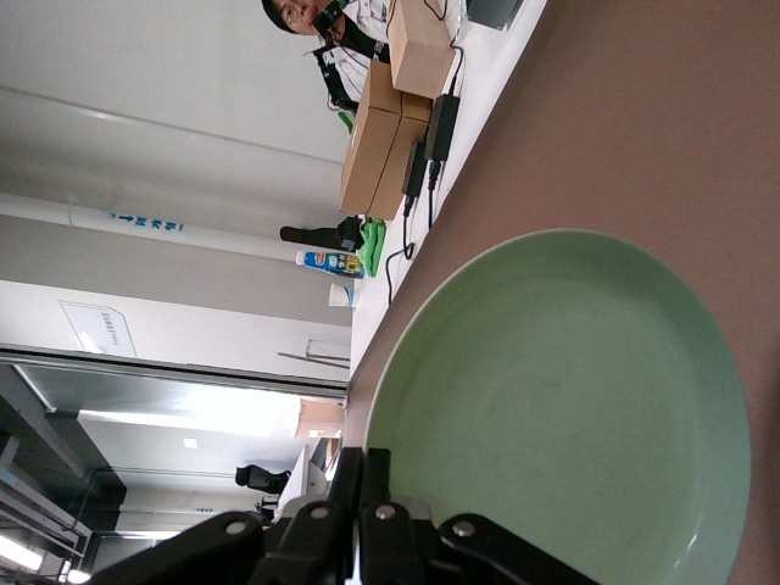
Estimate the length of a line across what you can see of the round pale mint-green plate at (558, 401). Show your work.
Real span ~ 15.0 cm
Edge pixels: (404, 335), (748, 462)
Span in pixels = sqrt((748 - 404)**2 + (462 - 335)**2) = 367 px
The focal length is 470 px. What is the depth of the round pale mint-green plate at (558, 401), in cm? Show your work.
Depth = focal length * real span / span in pixels = 470 * 15.0 / 367 = 19.2 cm
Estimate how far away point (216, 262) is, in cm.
296.2
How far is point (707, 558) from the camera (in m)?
0.188
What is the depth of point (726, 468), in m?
0.193
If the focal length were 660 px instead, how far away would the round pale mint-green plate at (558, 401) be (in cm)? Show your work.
Depth = focal length * real span / span in pixels = 660 * 15.0 / 367 = 27.0 cm
